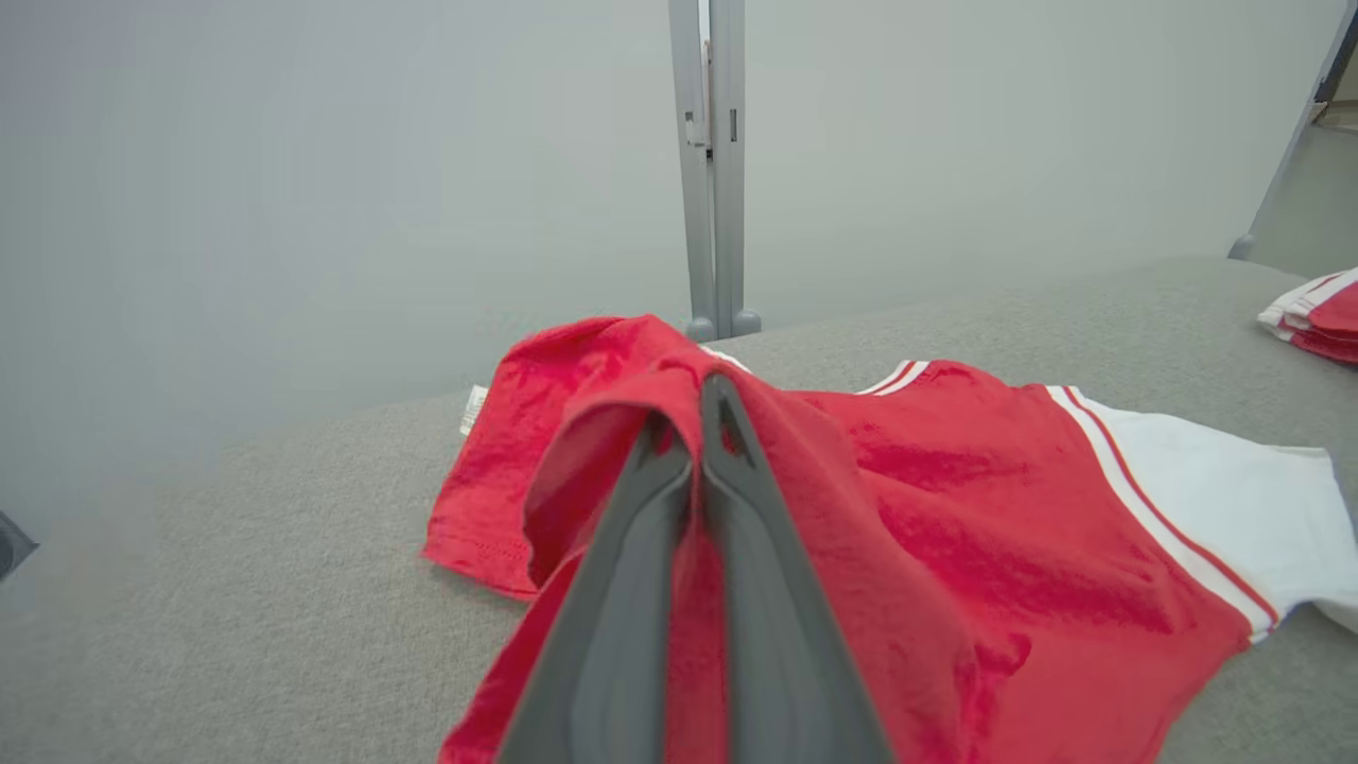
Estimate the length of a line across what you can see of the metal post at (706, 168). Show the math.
Actual size ~ 7.7 cm
Opposite edges: (681, 170), (744, 167)
Size in the image = sqrt((744 - 681)**2 + (170 - 167)**2) = 63 px
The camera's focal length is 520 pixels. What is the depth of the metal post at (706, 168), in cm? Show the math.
Depth = focal length * actual size / size in the image = 520 * 7.7 / 63 = 63.6 cm
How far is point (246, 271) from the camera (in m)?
0.56
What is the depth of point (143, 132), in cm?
47.6
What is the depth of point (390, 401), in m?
0.68
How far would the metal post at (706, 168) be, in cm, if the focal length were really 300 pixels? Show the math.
Depth = focal length * actual size / size in the image = 300 * 7.7 / 63 = 36.7 cm
